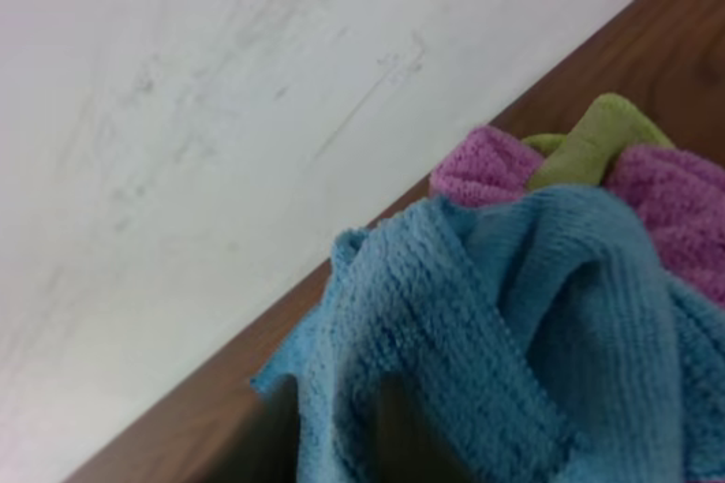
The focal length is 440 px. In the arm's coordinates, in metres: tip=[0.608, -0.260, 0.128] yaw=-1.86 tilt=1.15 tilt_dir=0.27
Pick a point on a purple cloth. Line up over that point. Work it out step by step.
Purple cloth: pixel (702, 209)
Spot straight below the gripper: (594, 431)
Error right in the image ≈ 0.060 m
Error up in the image ≈ 0.065 m
Image right, in the arm's axes = (cos(yaw), sin(yaw)) = (cos(-1.86), sin(-1.86)) = (-0.285, -0.958)
Image up, in the arm's axes = (-sin(yaw), cos(yaw)) = (0.958, -0.285)
Move = error right · image right + error up · image up = 0.060 · (-0.285, -0.958) + 0.065 · (0.958, -0.285) = (0.045, -0.076) m
Goal = tip + move = (0.608, -0.260) + (0.045, -0.076) = (0.653, -0.336) m
Length of the move = √(0.045² + (-0.076)²) = 0.088 m
Lined up before the move (within 0.02 m)? 0.088 ≥ 0.02, so no
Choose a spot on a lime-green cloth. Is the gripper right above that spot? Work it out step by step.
Lime-green cloth: pixel (615, 127)
Spot straight below the gripper: (594, 431)
Error right in the image ≈ 0.044 m
Error up in the image ≈ 0.113 m
Image right, in the arm's axes = (cos(yaw), sin(yaw)) = (cos(-1.86), sin(-1.86)) = (-0.285, -0.958)
Image up, in the arm's axes = (-sin(yaw), cos(yaw)) = (0.958, -0.285)
Move = error right · image right + error up · image up = 0.044 · (-0.285, -0.958) + 0.113 · (0.958, -0.285) = (0.096, -0.074) m
Goal = tip + move = (0.608, -0.260) + (0.096, -0.074) = (0.704, -0.334) m
Length of the move = √(0.096² + (-0.074)²) = 0.121 m
Lined up (within 0.02 m)? 0.121 ≥ 0.02, so no
